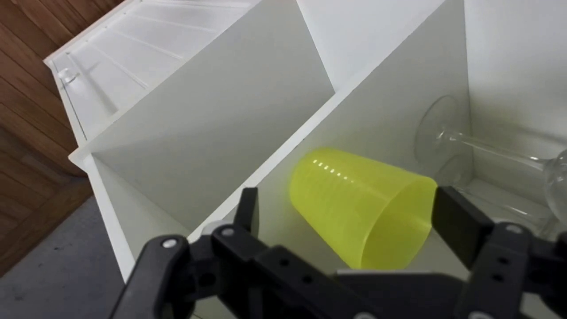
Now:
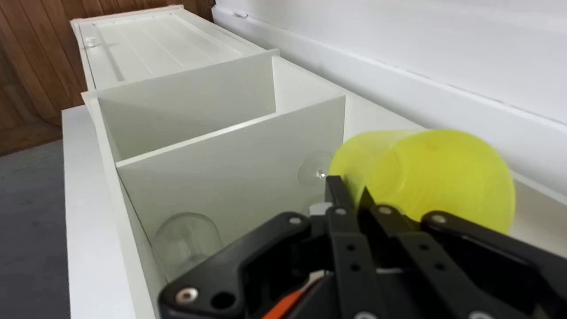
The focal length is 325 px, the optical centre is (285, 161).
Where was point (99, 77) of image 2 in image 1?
[88, 121]
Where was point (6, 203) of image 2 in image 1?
[85, 264]
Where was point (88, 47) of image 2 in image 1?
[67, 83]
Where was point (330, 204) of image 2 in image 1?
on the gripper
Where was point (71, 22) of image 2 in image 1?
[46, 61]
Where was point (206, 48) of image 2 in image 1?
[197, 20]
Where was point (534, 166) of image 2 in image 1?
out of view
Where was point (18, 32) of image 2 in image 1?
[2, 98]
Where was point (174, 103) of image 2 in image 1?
[191, 112]
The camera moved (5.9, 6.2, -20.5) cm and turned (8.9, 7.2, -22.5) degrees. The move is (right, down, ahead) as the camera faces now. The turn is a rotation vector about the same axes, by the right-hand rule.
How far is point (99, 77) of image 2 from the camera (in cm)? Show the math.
Same point in image 1: (88, 121)
Lens distortion: small
With the camera's turn undone = (88, 121) rotated by (-8.9, -7.2, 22.5) degrees = (58, 85)
Disparity in x = 58 − 99 = -41 px
Pixels from centre = 58 − 285 = -227 px
Depth = (focal length × move right − pixels from centre × move ahead) / disparity = (325 × 5.9 − (-227) × (-20.5)) / (-41) = (1917.5 − 4653.5) / (-41) = -2736 / (-41) = 66.7 cm
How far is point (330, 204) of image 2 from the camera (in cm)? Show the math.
Same point in image 1: it moves with the camera, so can't triangulate
Estimated depth ≈ 14.6 cm
